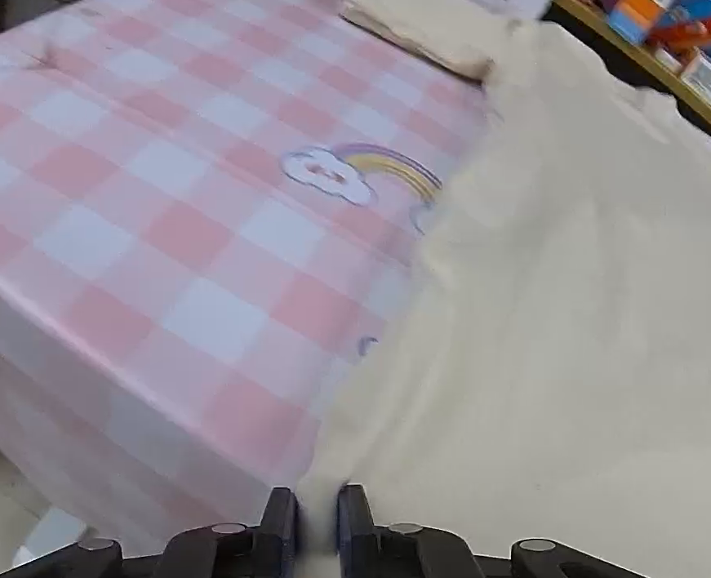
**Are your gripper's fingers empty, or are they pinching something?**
Pinching something

**how far away is the spot seen at (x=413, y=9) from the cream T-shirt seen at (x=609, y=322)
(Unit: centimetres)**
30.2

**distance camera the cream T-shirt seen at (x=609, y=322)
(Unit: centimetres)**
26.0

**The spot seen at (x=413, y=9) — depth? (Unit: centimetres)**
43.9

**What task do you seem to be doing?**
Folding or straightening a shirt

**How far from the camera would you say the pink checked cloth seen at (x=95, y=214) is? (Unit: centimetres)**
18.7

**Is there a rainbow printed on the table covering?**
Yes, there is

